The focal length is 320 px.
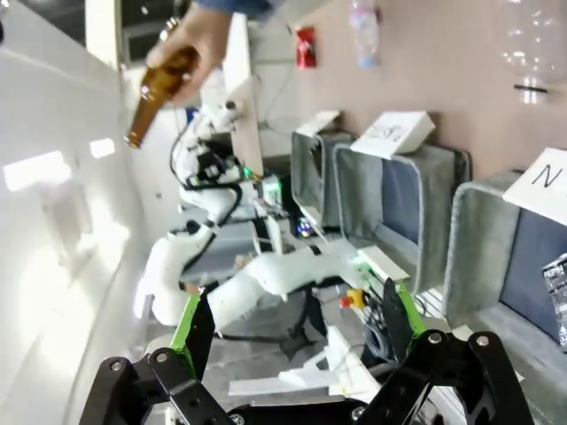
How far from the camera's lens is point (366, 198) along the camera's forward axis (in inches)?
27.06

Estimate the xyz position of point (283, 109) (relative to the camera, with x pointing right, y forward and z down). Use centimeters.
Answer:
(-0.5, 205.1, -72.4)

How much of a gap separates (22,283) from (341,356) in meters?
2.031

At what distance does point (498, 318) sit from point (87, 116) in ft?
14.398

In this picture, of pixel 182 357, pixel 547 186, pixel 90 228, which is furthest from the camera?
pixel 90 228

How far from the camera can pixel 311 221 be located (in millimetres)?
868

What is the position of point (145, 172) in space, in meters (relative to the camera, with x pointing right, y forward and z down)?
(-2.520, 5.489, -0.852)

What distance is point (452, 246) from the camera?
0.356m

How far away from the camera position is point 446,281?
0.376 meters

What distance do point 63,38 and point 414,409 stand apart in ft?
13.608

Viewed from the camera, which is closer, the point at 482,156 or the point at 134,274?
the point at 482,156

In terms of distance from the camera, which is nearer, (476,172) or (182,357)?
(182,357)

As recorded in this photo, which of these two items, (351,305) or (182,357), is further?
(351,305)

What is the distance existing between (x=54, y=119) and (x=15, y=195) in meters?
1.166

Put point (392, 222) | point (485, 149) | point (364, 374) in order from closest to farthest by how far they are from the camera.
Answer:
point (485, 149), point (392, 222), point (364, 374)

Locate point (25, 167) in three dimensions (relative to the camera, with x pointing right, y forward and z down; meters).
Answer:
(-2.004, 1.900, -0.396)

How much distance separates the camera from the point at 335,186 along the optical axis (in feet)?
2.392

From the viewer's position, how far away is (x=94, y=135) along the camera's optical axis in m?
3.669

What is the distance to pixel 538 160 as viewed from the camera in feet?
0.847

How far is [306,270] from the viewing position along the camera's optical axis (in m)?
0.960

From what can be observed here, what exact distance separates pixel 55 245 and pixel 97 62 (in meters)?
3.132

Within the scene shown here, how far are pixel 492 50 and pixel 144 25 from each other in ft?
19.802

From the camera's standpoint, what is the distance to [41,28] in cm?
204.4
